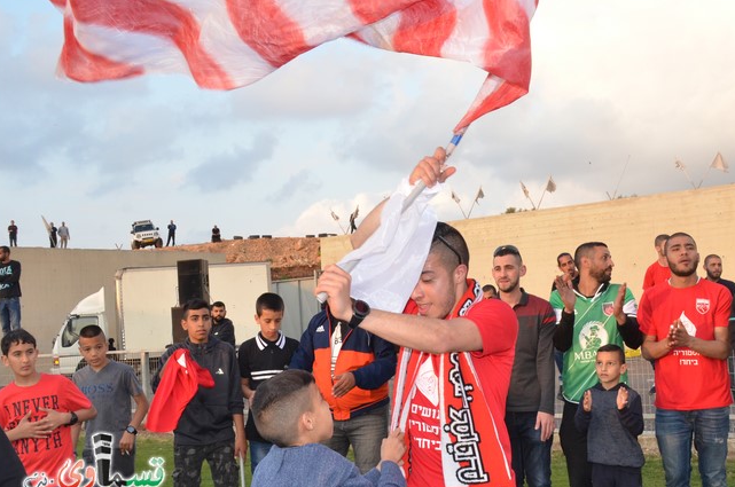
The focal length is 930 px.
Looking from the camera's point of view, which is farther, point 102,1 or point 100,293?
point 100,293

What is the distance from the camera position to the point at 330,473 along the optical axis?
3.67m

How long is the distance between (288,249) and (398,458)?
214ft

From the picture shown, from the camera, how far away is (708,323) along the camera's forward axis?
265 inches

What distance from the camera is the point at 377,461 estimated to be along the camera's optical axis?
22.4 ft

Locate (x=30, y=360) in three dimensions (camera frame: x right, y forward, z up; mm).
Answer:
(-2465, 6855, -857)

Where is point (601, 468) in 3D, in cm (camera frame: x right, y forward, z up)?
(171, 671, -164)

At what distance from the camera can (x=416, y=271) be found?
3903 millimetres

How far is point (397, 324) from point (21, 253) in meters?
33.9

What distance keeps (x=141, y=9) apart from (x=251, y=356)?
14.7 feet

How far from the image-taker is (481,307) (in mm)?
3915

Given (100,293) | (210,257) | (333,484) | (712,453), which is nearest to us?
(333,484)

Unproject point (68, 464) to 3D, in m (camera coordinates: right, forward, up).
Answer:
(-2.16, 6.73, -1.60)

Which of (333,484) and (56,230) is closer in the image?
(333,484)

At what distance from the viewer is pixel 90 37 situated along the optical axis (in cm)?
448

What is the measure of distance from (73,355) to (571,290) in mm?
19198

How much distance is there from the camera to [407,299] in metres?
3.89

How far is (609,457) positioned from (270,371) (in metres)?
3.14

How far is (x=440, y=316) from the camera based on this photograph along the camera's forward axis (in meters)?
3.99

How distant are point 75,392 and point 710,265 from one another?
8.19 meters

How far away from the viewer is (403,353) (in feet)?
13.5

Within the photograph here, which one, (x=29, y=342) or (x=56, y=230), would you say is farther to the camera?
(x=56, y=230)

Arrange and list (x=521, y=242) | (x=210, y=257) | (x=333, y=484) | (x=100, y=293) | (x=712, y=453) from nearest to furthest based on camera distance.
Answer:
(x=333, y=484) → (x=712, y=453) → (x=100, y=293) → (x=521, y=242) → (x=210, y=257)
